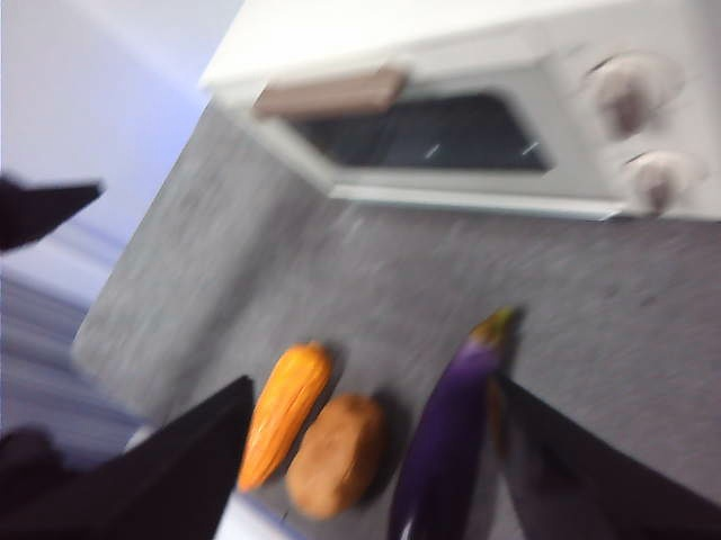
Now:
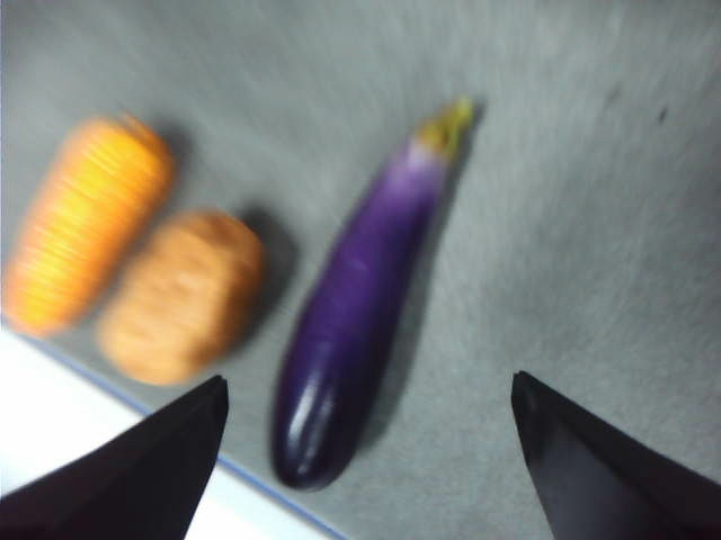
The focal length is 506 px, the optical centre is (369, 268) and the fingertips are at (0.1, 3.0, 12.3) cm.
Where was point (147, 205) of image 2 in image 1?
[317, 394]
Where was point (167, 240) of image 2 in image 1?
[327, 415]
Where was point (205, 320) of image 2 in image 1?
[347, 464]
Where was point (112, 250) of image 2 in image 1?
[296, 426]
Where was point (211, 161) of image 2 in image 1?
[354, 362]
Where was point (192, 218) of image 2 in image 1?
[340, 396]
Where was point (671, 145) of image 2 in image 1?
[657, 321]
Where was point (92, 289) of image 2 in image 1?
[284, 455]
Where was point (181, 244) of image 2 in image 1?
[334, 413]
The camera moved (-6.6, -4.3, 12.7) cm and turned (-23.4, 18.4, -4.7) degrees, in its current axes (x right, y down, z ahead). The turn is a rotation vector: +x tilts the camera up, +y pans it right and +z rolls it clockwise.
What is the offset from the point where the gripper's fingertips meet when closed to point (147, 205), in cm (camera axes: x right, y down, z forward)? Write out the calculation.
Same point in image 1: (317, 394)
Lens distortion: small
Corrected for the turn = (317, 394) rotated by (23.4, -18.4, 4.7) degrees = (139, 172)
Shift in y = 172 - 205 = -33 px
Pixels from centre = 172 - 268 = -96 px
Depth = (focal length * move down - pixels from centre * move ahead) / shift = (506 * (-4.3) - (-96) * 12.7) / (-33) = (-2175.8 - (-1219.2)) / (-33) = -956.6 / (-33) = 29.0 cm
Right of the camera = (x - centre x) * depth / focal length = (147 - 369) * 29.0 / 506 = -12.7 cm
Down from the camera = (y - centre y) * depth / focal length = (205 - 268) * 29.0 / 506 = -3.6 cm
From the fingertips = (right, down, depth) - fingertips = (-12.7, -3.6, 29.0) - (0.1, 3.0, 12.3) = (-12.8, -6.6, 16.7) cm
Between the fingers? no
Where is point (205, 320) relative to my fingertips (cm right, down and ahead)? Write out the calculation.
Same point in image 1: (347, 464)
Lens distortion: small
Corrected for the turn = (347, 464) rotated by (23.4, -18.4, 4.7) degrees = (173, 243)
Shift in y = 243 - 320 = -77 px
Pixels from centre = 243 - 268 = -25 px
Depth = (focal length * move down - pixels from centre * move ahead) / shift = (506 * (-4.3) - (-25) * 12.7) / (-77) = (-2175.8 - (-317.5)) / (-77) = -1858.3 / (-77) = 24.1 cm
Right of the camera = (x - centre x) * depth / focal length = (205 - 369) * 24.1 / 506 = -7.8 cm
Down from the camera = (y - centre y) * depth / focal length = (320 - 268) * 24.1 / 506 = 2.5 cm
From the fingertips = (right, down, depth) - fingertips = (-7.8, 2.5, 24.1) - (0.1, 3.0, 12.3) = (-7.9, -0.5, 11.8) cm
Between the fingers? no
